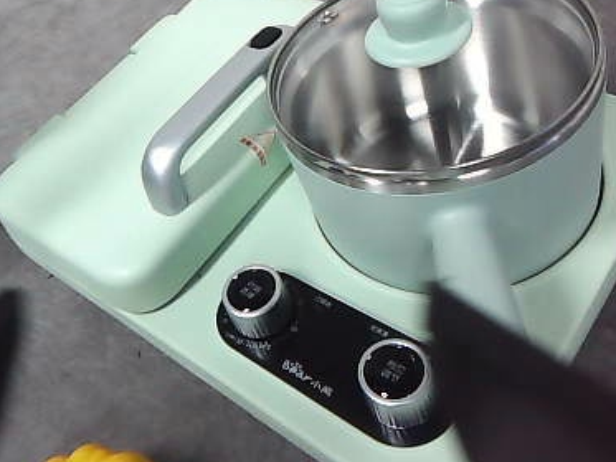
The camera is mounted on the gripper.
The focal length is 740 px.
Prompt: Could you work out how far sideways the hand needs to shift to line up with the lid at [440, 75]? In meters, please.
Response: 0.102 m to the right.

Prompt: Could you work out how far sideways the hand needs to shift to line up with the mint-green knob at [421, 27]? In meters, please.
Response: 0.089 m to the right.

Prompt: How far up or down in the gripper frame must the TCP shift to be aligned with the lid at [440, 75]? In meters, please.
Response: 0.029 m down.

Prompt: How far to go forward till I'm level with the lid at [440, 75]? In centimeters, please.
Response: About 22.9 cm.

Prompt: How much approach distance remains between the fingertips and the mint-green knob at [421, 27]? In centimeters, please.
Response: About 22.2 cm.

